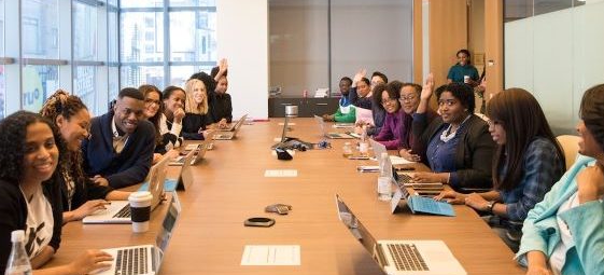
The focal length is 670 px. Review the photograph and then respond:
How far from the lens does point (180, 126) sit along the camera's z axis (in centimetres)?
570

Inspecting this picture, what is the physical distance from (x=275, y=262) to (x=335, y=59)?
9538mm

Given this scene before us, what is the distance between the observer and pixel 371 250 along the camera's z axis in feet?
6.15

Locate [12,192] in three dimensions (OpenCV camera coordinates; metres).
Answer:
(-0.76, 0.14, 1.76)

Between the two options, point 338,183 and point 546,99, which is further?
point 546,99

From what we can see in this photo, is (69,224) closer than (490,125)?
Yes

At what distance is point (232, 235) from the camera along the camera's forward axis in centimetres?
239

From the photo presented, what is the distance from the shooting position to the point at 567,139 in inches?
126

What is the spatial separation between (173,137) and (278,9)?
20.9 ft

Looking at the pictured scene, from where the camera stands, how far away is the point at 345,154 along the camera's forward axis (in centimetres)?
469

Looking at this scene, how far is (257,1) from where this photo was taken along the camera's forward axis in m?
10.6

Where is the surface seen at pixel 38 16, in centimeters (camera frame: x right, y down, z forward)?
(-315, -144, 802)

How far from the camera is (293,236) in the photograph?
2367mm

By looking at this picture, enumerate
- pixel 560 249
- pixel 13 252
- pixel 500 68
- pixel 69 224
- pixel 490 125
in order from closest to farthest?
pixel 13 252, pixel 560 249, pixel 69 224, pixel 490 125, pixel 500 68

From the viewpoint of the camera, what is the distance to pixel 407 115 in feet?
18.0

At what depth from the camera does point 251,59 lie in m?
10.7

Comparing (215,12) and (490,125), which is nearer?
(490,125)

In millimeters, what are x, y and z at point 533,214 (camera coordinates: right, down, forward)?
(778, 257, 2267)

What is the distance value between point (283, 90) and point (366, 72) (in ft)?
4.69

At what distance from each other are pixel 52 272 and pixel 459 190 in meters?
2.43

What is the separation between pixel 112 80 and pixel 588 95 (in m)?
10.2

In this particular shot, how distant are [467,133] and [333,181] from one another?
3.01 feet

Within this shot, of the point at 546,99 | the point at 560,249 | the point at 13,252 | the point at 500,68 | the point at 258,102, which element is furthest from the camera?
the point at 258,102
